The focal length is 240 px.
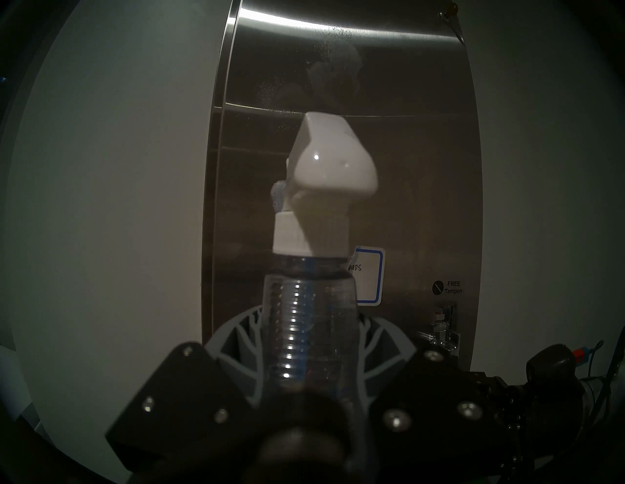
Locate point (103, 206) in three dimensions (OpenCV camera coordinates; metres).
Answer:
(-0.197, -0.035, 0.196)

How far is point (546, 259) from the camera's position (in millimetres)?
389

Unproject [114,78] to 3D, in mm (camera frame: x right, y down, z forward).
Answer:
(-211, -177, 198)

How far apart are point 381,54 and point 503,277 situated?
37.9 cm

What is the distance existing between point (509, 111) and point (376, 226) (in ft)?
1.308

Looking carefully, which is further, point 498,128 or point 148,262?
point 498,128

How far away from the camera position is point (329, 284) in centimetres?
8.6

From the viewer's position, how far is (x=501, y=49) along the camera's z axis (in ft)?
1.195

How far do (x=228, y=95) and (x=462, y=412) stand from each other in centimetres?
26.0

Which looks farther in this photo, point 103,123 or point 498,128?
point 498,128

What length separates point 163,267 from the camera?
207 mm

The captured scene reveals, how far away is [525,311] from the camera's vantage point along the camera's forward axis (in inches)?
14.79

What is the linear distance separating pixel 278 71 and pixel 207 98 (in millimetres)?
74

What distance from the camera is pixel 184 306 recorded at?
8.30 inches

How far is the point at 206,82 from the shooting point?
0.212 meters

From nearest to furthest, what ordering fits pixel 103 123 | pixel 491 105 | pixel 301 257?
pixel 301 257
pixel 103 123
pixel 491 105

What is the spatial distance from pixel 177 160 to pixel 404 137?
0.230 m

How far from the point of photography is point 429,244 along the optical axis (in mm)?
253

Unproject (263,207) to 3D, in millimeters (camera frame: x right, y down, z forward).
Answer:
(-43, -32, 211)

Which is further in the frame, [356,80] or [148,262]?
[356,80]

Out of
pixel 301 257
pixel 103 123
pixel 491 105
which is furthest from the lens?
pixel 491 105

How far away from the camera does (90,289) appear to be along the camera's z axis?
0.633 feet

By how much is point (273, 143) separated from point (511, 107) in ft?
1.535
